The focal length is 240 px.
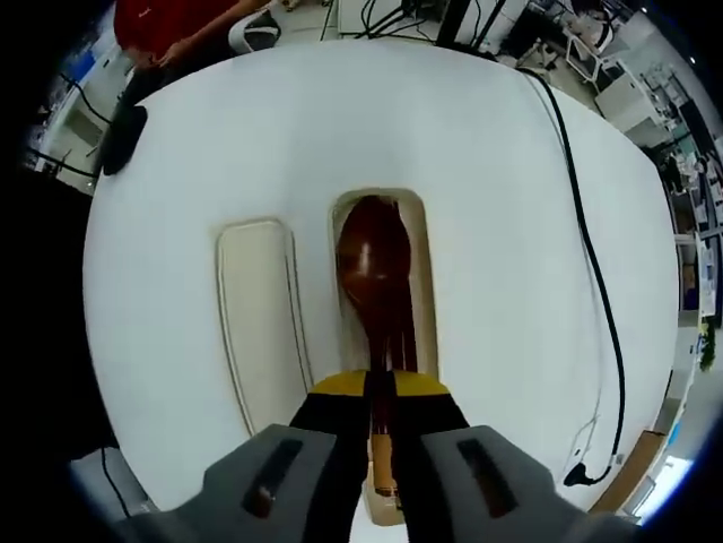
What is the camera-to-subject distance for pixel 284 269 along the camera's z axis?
0.444ft

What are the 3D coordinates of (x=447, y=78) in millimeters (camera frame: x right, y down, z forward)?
(71, -178, 171)

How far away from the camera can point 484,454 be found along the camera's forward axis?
0.04m

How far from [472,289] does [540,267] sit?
0.219ft

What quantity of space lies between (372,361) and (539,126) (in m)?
0.27

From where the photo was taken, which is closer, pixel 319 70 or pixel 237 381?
pixel 237 381

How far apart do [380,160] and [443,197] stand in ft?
0.16

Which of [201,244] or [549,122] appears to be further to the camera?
[549,122]

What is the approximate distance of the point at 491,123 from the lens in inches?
6.59

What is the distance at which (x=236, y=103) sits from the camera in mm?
149

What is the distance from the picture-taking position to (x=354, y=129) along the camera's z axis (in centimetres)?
15.3

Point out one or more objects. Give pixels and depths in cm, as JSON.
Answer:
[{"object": "dark brown wooden spoon", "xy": [379, 258], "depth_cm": 12.6}, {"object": "open wooden cutlery case", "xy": [427, 298], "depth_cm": 12.4}]

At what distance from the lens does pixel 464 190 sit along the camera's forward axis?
0.507 feet

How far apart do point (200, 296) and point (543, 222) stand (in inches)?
10.39

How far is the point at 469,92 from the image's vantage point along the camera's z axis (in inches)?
6.73

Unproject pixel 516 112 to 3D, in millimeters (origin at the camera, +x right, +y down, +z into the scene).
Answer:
(145, -154, 175)

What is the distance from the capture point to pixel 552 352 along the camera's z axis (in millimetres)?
146

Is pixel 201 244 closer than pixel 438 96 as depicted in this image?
Yes
